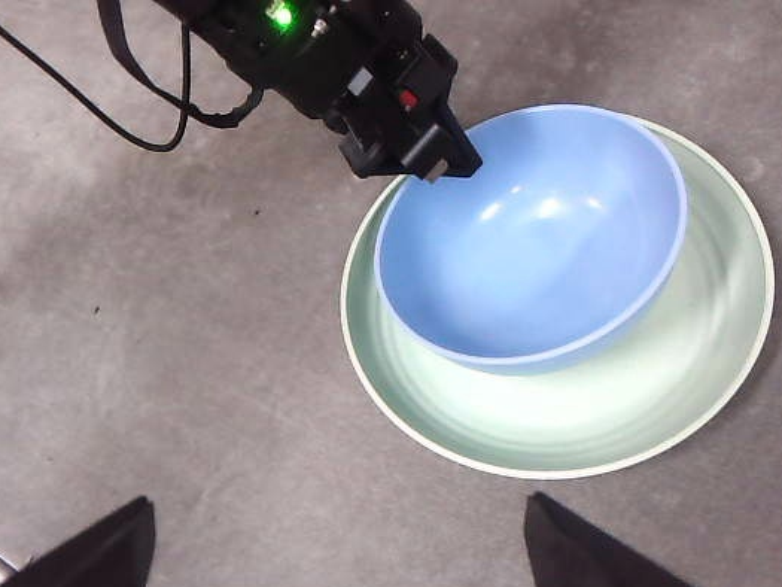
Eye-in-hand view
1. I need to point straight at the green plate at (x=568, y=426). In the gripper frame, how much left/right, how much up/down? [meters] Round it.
0.11 meters to the right and 0.07 meters down.
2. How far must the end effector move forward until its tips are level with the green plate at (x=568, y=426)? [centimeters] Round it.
Approximately 18 centimeters.
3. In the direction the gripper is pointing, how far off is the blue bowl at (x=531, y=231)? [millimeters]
Approximately 252 millimeters.
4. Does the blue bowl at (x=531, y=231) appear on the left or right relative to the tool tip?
Right.
